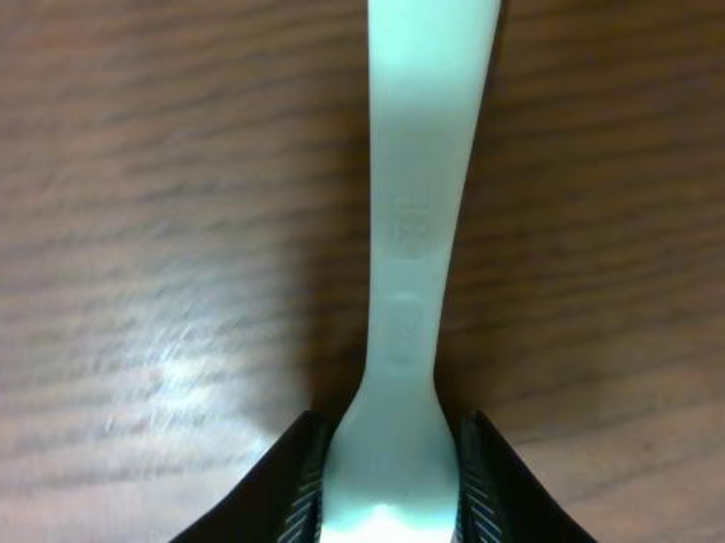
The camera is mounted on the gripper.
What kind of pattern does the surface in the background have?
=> Dark wood-grain streaks
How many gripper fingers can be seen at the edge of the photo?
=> Two gripper fingers are visible.
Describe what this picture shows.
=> A pale, smooth object with a narrow neck and a wider end sits between two black gripper fingers, above a shiny brown wood-grain surface.
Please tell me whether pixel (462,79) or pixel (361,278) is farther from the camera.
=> pixel (361,278)
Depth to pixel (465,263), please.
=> 3.5 inches
